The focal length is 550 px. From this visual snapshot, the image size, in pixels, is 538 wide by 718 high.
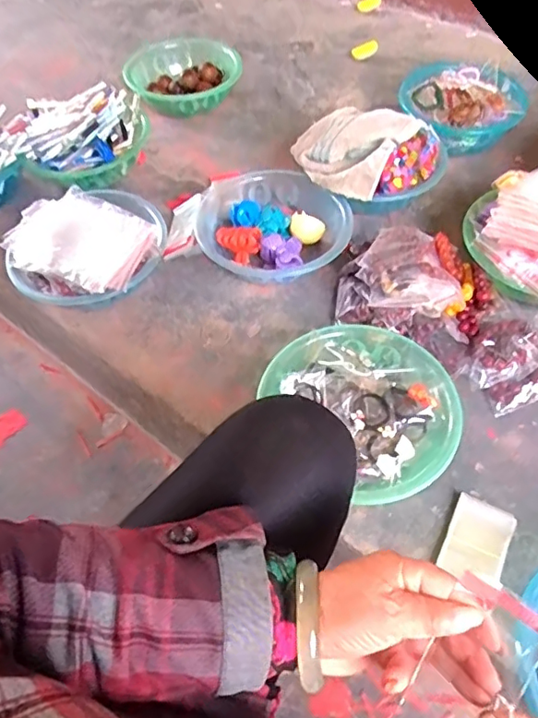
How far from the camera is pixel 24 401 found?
0.99 m

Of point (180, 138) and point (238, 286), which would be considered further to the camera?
point (180, 138)

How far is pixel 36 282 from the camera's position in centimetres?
80.2

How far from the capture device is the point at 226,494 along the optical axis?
421 millimetres

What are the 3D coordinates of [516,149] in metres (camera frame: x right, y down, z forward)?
(0.466, -0.395, 1.053)

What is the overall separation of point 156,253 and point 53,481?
0.40 metres

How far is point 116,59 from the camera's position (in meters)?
1.36

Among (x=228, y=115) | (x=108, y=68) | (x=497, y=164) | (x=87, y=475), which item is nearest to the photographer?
(x=87, y=475)

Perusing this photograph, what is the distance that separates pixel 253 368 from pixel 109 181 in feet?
1.55

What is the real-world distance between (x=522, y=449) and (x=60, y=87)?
121.5cm

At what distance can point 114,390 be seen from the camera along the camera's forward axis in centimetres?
83.8

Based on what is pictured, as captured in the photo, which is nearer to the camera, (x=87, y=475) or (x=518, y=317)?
(x=518, y=317)

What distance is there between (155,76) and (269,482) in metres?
1.03

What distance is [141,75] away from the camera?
1.14 meters

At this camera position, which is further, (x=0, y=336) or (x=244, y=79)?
(x=244, y=79)

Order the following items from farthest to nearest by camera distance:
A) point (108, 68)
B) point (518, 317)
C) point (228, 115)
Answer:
point (108, 68), point (228, 115), point (518, 317)

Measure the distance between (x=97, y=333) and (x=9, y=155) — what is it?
1.194ft

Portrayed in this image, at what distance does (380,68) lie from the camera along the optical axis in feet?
3.98

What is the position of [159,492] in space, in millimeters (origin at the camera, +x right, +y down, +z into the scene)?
(-88, 107, 442)

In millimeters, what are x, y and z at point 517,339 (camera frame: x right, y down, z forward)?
(325, -26, 728)

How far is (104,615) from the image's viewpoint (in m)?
0.31

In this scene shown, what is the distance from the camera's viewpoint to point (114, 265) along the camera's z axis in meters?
0.78

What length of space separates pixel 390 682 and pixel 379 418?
364mm
